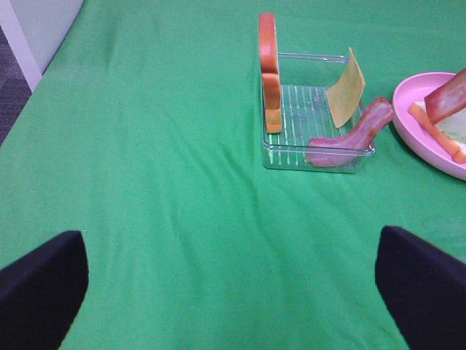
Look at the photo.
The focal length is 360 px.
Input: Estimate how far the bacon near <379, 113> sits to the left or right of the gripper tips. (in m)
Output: right 0.180
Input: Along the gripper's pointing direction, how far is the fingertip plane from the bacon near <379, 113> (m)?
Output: 0.315
